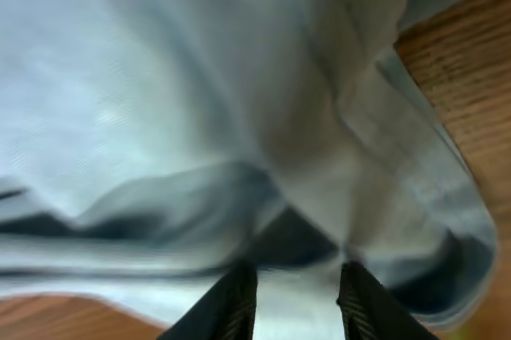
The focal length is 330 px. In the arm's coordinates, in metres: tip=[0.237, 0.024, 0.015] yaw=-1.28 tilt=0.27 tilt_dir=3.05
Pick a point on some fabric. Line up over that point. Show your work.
Fabric: pixel (201, 105)
Spot straight below the gripper: (302, 230)
Gap right in the image ≈ -0.028 m
Gap up in the image ≈ 0.044 m
Image right, in the arm's axes = (cos(yaw), sin(yaw)) = (cos(-1.28), sin(-1.28)) = (0.287, -0.958)
Image up, in the arm's axes = (-sin(yaw), cos(yaw)) = (0.958, 0.287)
Move = gap right × image right + gap up × image up = -0.028 × (0.287, -0.958) + 0.044 × (0.958, 0.287) = (0.034, 0.039) m
New position = tip + move = (0.237, 0.024) + (0.034, 0.039) = (0.271, 0.063) m
Distance to move = √(0.034² + 0.039²) = 0.052 m
Lined up before the move (within 0.02 m)? 0.052 ≥ 0.02, so no
